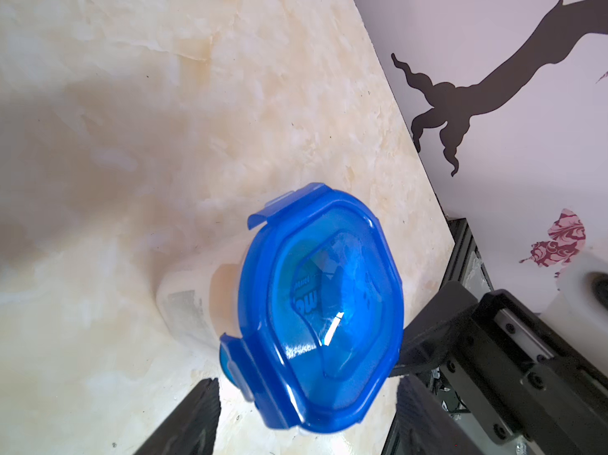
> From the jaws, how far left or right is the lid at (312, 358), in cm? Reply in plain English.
The left-right offset of the lid at (312, 358) with respect to the end effector is 0.2 cm right.
